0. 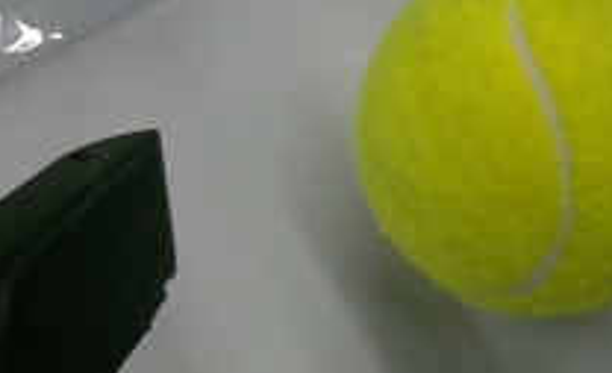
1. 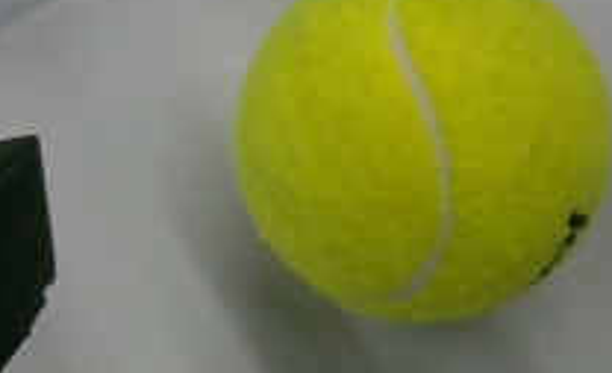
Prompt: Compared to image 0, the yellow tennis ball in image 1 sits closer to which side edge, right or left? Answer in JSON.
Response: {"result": "left"}

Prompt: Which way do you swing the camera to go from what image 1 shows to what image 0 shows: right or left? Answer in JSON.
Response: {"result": "left"}

